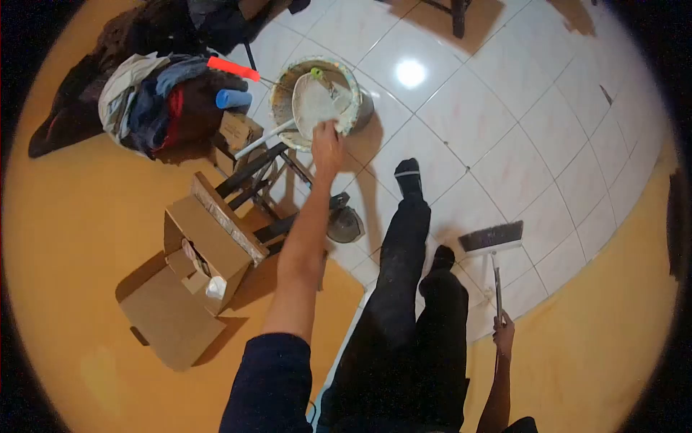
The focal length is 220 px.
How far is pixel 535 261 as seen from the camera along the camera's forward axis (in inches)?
30.16

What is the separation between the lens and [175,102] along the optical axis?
0.576m

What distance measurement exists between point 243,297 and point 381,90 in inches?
35.10

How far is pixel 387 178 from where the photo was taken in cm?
86.4

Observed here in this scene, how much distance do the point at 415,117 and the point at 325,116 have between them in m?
0.343

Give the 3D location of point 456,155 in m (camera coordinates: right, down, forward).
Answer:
(0.421, -0.263, 0.737)

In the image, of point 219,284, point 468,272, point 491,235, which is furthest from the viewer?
point 468,272

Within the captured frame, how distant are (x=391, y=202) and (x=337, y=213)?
0.232 metres

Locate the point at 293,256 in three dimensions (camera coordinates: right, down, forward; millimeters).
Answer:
(-74, 45, 310)

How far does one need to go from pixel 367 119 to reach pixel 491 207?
23.84 inches

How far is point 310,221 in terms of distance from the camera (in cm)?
36.8

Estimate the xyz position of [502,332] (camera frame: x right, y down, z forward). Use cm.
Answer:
(40.4, 27.8, 41.6)

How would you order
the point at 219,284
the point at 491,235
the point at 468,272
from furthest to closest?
1. the point at 468,272
2. the point at 491,235
3. the point at 219,284

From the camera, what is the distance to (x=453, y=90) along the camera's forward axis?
63.9 centimetres

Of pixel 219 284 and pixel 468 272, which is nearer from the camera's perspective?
pixel 219 284

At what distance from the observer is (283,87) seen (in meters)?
0.559

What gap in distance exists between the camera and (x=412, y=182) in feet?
2.748

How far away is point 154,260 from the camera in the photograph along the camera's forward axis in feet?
1.688

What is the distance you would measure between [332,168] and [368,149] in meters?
0.451

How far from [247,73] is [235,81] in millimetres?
517

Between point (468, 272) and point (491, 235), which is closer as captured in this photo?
point (491, 235)

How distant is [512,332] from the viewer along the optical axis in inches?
16.31
